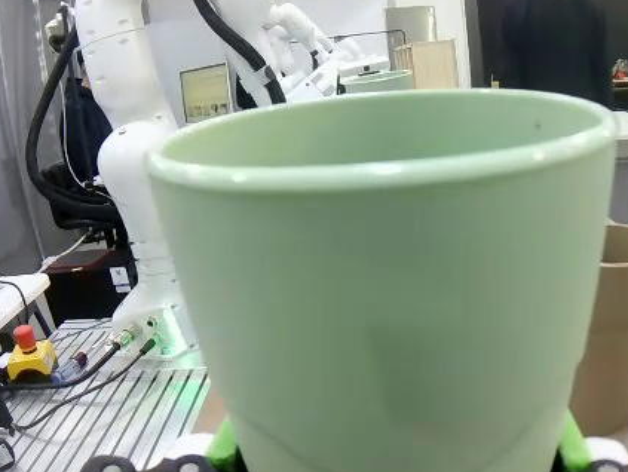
farther from lens, point (8, 69) or the taupe cup at pixel (625, 327):
point (8, 69)
point (217, 83) depth:
10 feet
the taupe cup at pixel (625, 327) → point (2, 2) length:
15 feet
point (15, 54) compared to point (541, 229), nearer:
point (541, 229)
point (2, 2) distance from viewpoint:
12 feet
point (499, 305) compared to point (314, 149), nearer:
point (499, 305)
